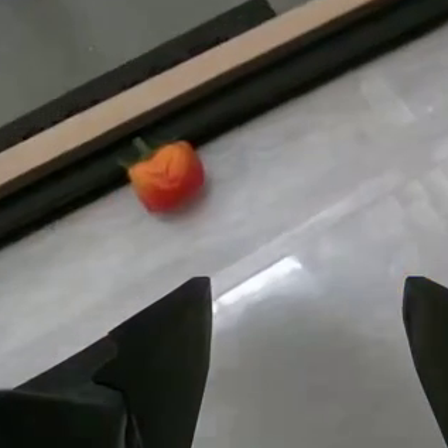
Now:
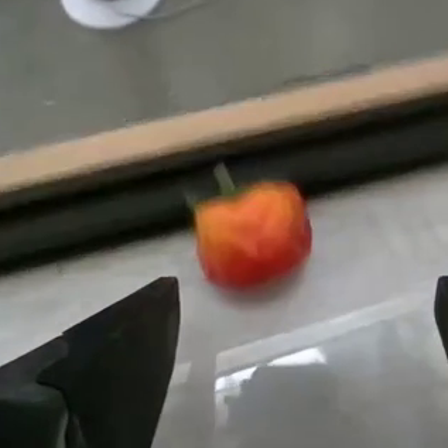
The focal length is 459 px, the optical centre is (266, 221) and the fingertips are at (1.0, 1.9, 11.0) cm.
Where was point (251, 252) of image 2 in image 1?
[166, 187]
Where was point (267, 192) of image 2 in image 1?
[168, 151]
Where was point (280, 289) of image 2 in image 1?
[196, 205]
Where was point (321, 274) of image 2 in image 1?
[233, 191]
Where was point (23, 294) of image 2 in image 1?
[34, 248]
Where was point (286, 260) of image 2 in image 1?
[189, 188]
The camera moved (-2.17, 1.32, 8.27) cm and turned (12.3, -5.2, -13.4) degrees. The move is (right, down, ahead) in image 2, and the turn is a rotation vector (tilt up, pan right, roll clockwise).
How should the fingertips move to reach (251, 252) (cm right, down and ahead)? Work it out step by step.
Same point in image 1: (166, 187)
Lens distortion: small
Corrected for the turn = (166, 187) rotated by (-12.3, 5.2, 13.4) degrees = (207, 268)
Parallax in x = 207 - 251 = -44 px
Pixels from centre = 207 - 266 = -59 px
Depth = (focal length × move right - pixels from centre × move ahead) / parallax = (459 × (-2.17) - (-59) × 8.27) / (-44) = (-996.03 - (-487.93)) / (-44) = -508.1 / (-44) = 11.5 cm
Right of the camera = (x - centre x) × depth / focal length = (251 - 266) × 11.5 / 459 = -0.4 cm
Down from the camera = (y - centre y) × depth / focal length = (252 - 221) × 11.5 / 459 = 0.8 cm
Offset = (right, down, depth) - fingertips = (-0.4, 0.8, 11.5) - (1.0, 1.9, 11.0) = (-1.4, -1.1, 0.5) cm
If I closed now, would that point be between the fingertips? maybe
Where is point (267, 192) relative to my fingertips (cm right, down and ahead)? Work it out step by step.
Same point in image 1: (168, 151)
Lens distortion: small
Corrected for the turn = (168, 151) rotated by (-12.3, 5.2, 13.4) degrees = (219, 234)
Parallax in x = 219 - 267 = -48 px
Pixels from centre = 219 - 266 = -47 px
Depth = (focal length × move right - pixels from centre × move ahead) / parallax = (459 × (-2.17) - (-47) × 8.27) / (-48) = (-996.03 - (-388.69)) / (-48) = -607.34 / (-48) = 12.7 cm
Right of the camera = (x - centre x) × depth / focal length = (267 - 266) × 12.7 / 459 = 0.0 cm
Down from the camera = (y - centre y) × depth / focal length = (192 - 221) × 12.7 / 459 = -0.8 cm
Offset = (right, down, depth) - fingertips = (0.0, -0.8, 12.7) - (1.0, 1.9, 11.0) = (-1.0, -2.7, 1.7) cm
If I closed now, would that point be between the fingertips? no
